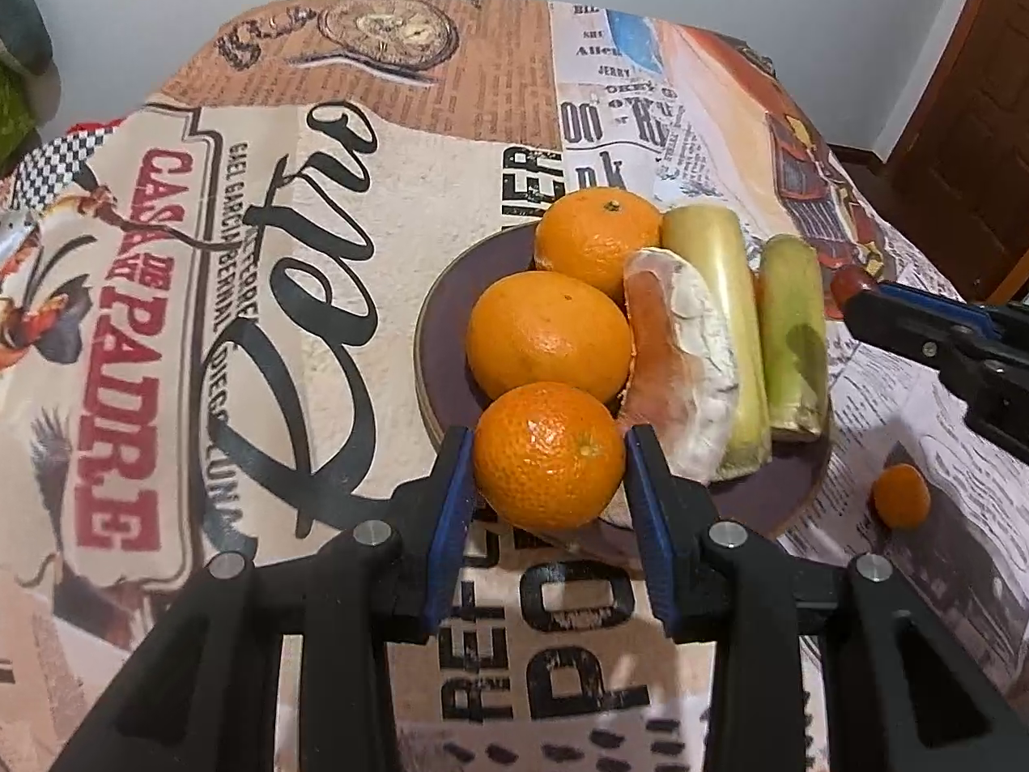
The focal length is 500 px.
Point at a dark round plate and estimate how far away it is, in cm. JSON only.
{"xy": [765, 501], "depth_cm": 17.7}
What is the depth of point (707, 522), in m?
0.08
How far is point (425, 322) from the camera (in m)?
0.20
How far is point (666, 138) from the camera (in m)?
0.38
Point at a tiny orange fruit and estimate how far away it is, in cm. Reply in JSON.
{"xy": [550, 446], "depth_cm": 10.7}
